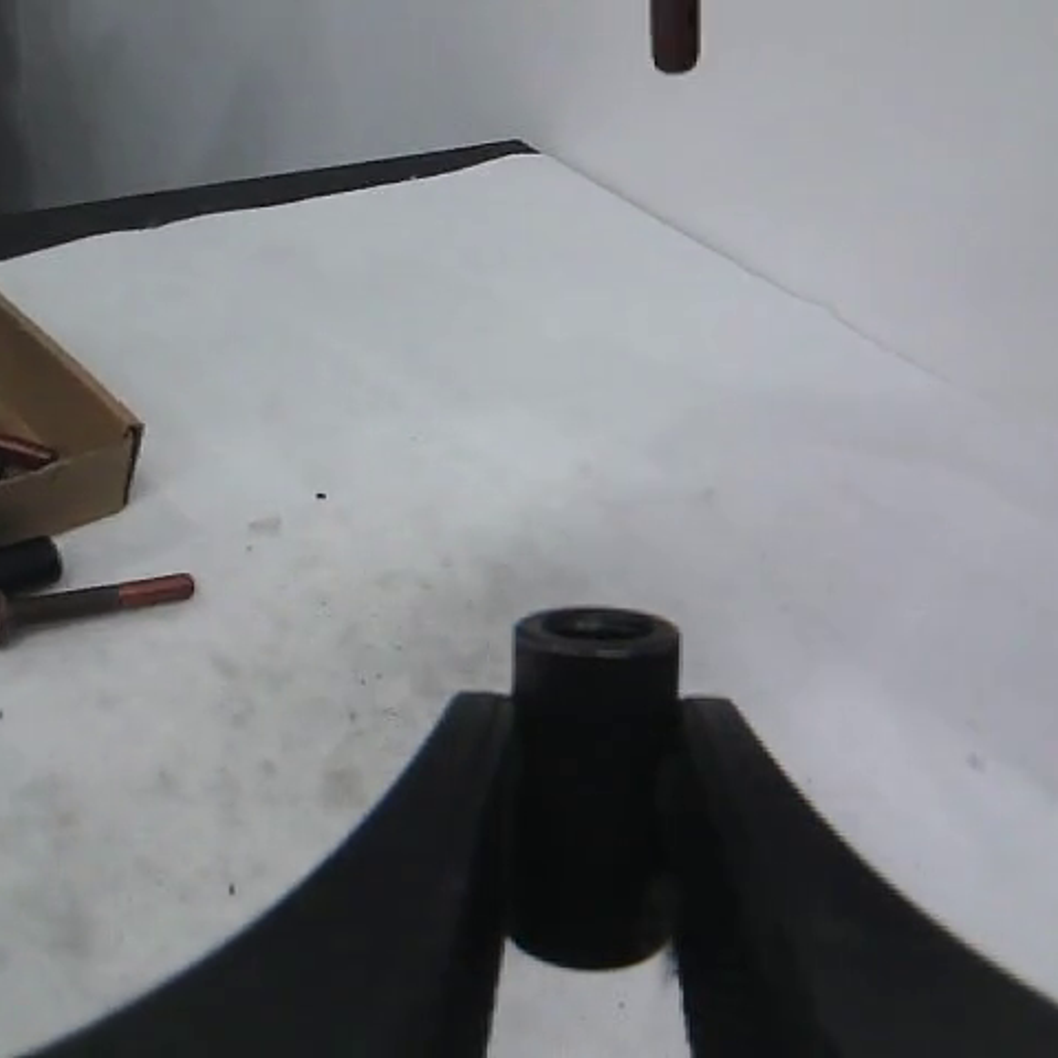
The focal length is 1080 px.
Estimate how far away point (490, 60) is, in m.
0.910
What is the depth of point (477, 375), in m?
0.599
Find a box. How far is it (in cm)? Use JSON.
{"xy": [82, 408], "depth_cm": 43.0}
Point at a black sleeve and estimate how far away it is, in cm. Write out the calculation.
Location: (596, 816)
Endpoints: (596, 607), (596, 968)
Size in pixels = 968 - 607 = 361 px
Physical size ≈ 3.7 cm
Depth = focal length * physical size / size in pixels = 1080 * 3.7 / 361 = 11.1 cm
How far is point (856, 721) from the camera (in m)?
0.463
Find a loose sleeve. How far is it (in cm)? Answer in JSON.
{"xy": [1, 569], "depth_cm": 37.7}
